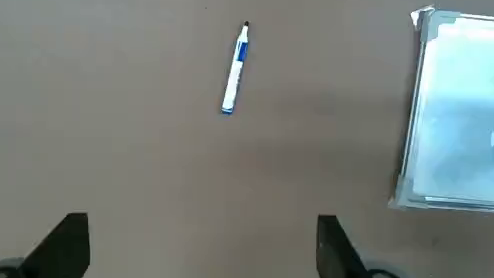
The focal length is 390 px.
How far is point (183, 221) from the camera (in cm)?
59.1
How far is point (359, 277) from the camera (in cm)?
9.8
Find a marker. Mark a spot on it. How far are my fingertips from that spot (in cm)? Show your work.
Where the fingertips would meet: pixel (205, 220), depth ~ 15.6 cm
Marker: pixel (242, 39), depth ~ 55.3 cm
Forward = object depth - fingertip depth = 55.3 - 15.6 = 39.7 cm
Right of the fingertips ~ 3.2 cm
Down from the fingertips ~ -12.9 cm
Distance = sqrt(forward**2 + right**2 + down**2) = sqrt(39.7**2 + 3.2**2 + (-12.9)**2) = 41.9 cm
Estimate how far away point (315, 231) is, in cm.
59.8
